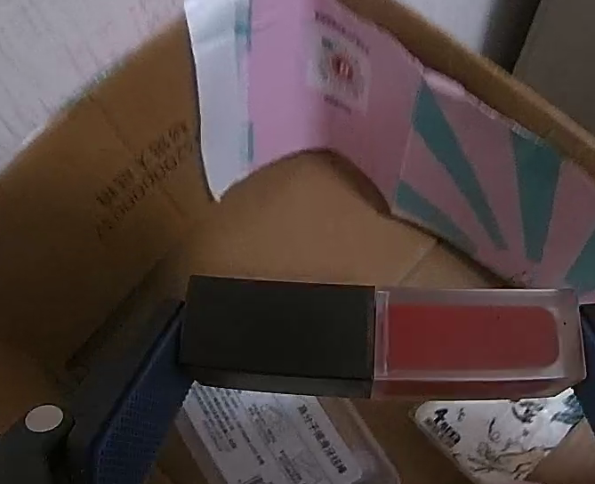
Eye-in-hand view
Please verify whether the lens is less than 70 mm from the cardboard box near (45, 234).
no
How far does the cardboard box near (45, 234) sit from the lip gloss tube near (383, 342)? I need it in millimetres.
128
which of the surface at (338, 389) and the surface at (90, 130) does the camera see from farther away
surface at (90, 130)
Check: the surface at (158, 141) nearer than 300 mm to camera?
yes
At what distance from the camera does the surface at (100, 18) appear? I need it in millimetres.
133
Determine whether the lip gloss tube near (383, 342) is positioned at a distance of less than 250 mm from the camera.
yes
